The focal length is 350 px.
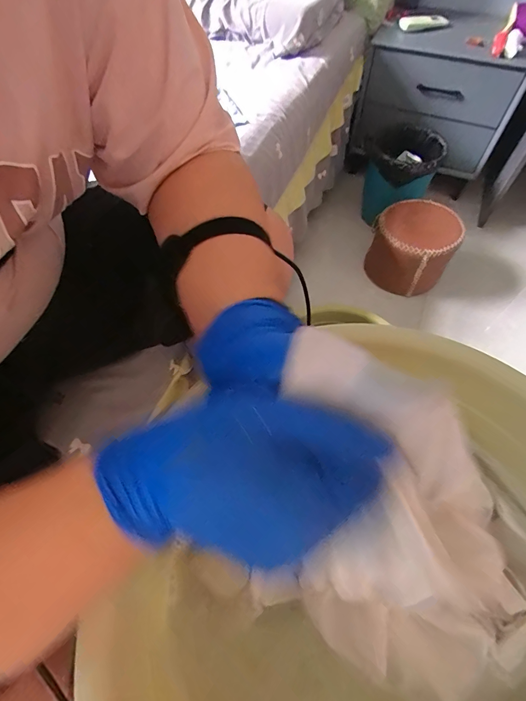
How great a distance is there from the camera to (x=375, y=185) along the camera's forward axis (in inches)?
43.28

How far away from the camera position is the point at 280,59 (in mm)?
891

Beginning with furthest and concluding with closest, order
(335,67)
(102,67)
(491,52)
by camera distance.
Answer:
(335,67) > (491,52) > (102,67)

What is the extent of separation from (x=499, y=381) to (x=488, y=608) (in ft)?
0.64

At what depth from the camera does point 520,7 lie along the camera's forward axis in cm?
90.5

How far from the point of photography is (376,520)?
7.26 inches

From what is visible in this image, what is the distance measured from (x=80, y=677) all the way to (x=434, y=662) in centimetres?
26.2

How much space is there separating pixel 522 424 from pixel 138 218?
0.49 m

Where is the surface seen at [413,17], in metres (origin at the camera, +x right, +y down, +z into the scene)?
(0.411, -0.908, 0.960)

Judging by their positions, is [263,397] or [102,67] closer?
[263,397]

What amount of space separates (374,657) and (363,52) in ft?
4.46

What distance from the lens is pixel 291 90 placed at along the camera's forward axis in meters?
0.84

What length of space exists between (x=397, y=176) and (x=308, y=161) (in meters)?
0.26

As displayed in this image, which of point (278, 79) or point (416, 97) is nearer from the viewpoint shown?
point (278, 79)

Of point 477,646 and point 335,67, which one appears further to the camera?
point 335,67

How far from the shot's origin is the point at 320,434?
176 mm

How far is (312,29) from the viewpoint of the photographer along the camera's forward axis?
0.90 metres

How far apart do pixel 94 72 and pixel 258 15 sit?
954 millimetres

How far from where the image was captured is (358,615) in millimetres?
297

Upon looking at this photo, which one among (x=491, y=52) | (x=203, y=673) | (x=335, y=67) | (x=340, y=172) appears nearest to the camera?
(x=203, y=673)

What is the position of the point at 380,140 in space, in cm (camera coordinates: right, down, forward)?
(34.6, -61.9, 103.6)

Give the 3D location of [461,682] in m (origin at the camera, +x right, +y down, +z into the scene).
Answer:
(0.156, 0.262, 0.278)

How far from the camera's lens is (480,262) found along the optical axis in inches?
48.39
